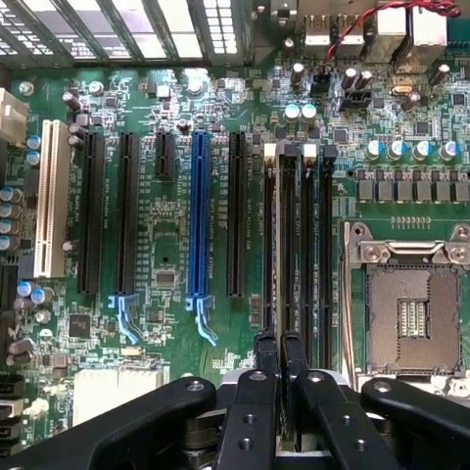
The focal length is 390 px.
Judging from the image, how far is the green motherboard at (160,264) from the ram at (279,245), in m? 0.067 metres.
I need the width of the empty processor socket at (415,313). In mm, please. 47 millimetres.
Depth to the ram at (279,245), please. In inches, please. 8.1 inches.
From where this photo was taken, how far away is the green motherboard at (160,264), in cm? 21.4 centimetres.
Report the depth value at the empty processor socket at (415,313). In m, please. 0.204 metres.
